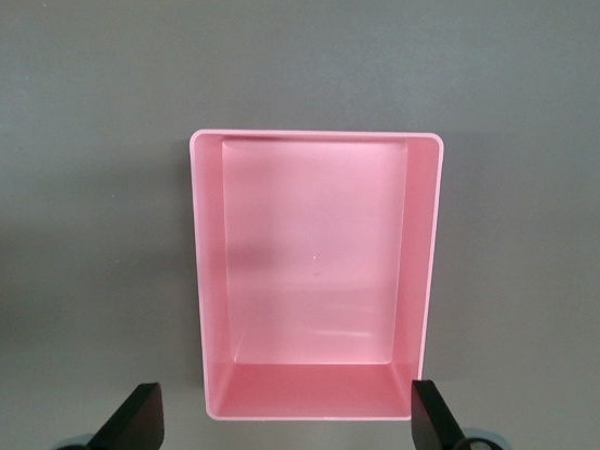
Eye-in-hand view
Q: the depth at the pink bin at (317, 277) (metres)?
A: About 0.537 m.
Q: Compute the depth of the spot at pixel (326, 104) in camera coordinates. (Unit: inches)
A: About 18.9 in.
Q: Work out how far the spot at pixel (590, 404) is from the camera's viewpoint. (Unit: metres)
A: About 0.573 m.
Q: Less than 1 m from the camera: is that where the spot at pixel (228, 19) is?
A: Yes.
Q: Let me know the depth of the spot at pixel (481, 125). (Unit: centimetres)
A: About 48.1 cm.
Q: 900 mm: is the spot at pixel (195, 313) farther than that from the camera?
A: No.
